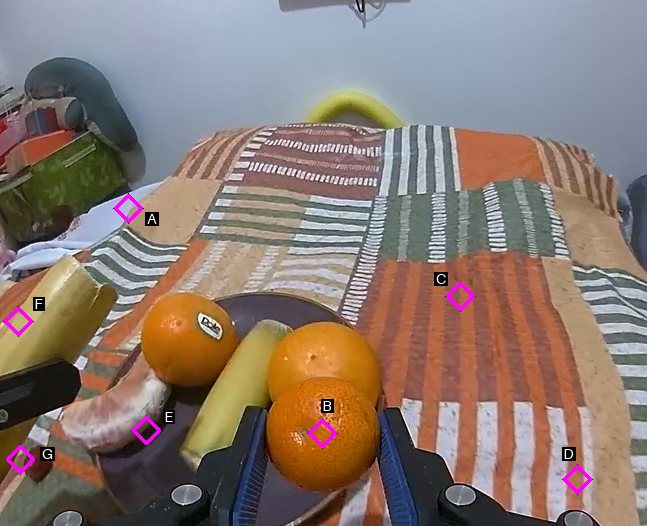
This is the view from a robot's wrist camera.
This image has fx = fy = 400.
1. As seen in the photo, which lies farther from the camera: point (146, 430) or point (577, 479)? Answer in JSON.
{"estimate": "point (146, 430)"}
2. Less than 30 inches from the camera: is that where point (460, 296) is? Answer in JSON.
{"estimate": true}
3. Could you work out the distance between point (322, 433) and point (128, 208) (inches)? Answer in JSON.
{"estimate_in": 35}
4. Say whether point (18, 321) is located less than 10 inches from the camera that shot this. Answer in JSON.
{"estimate": true}
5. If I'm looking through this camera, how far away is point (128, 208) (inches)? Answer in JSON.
{"estimate_in": 33}
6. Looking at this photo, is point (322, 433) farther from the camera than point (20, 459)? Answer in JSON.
{"estimate": false}
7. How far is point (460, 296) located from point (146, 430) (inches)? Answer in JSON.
{"estimate_in": 11}
